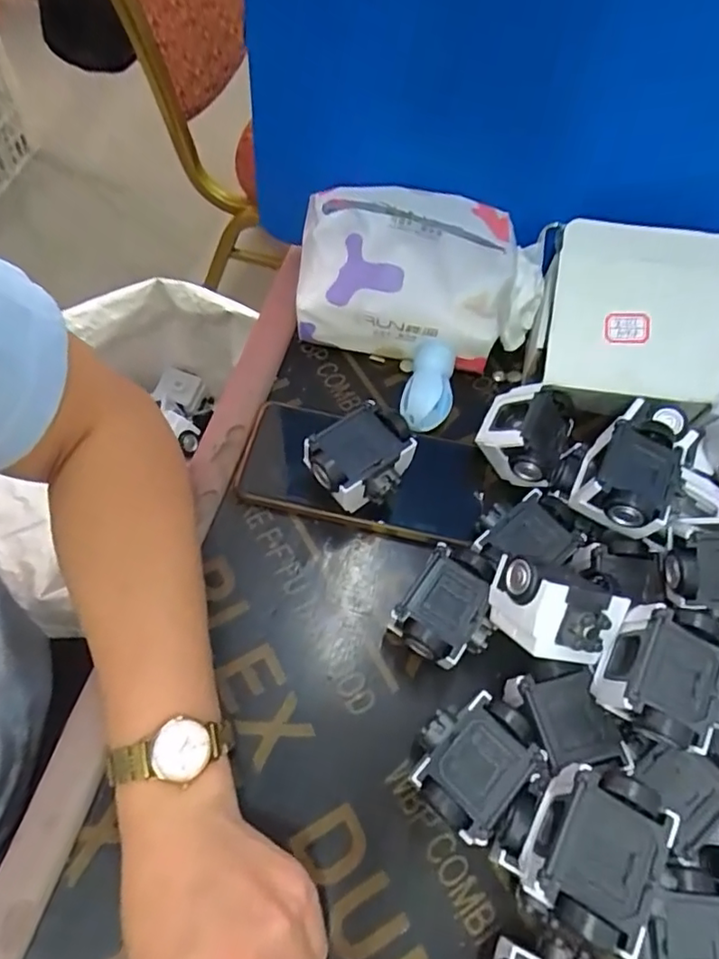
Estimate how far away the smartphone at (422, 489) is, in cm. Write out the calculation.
Edges: (246, 451), (479, 505)
Real size across the line of sight: about 16.1 cm
Size in the image = sqrt((479 - 246)^2 + (505 - 451)^2) = 239 px
Focal length: about 590 px
Depth = focal length * real size / size in the image = 590 * 16.1 / 239 = 39.7 cm
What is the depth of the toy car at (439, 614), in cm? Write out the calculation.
Edges: (476, 572), (418, 655)
Real size across the line of sight: about 5.8 cm
Size in the image = sqrt((476 - 418)^2 + (655 - 572)^2) = 101 px
Depth = focal length * real size / size in the image = 590 * 5.8 / 101 = 33.9 cm
